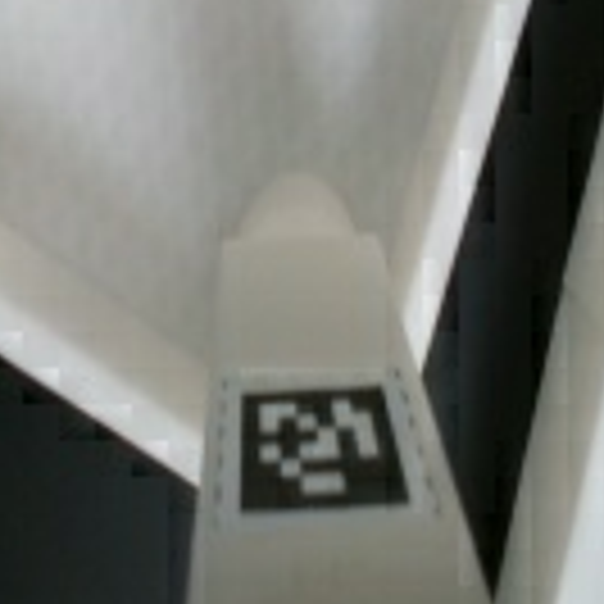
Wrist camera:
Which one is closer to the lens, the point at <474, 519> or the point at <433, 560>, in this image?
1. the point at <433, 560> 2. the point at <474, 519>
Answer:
1
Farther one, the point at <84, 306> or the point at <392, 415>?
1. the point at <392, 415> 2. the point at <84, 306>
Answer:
2
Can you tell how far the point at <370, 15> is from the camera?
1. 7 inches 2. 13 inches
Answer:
1
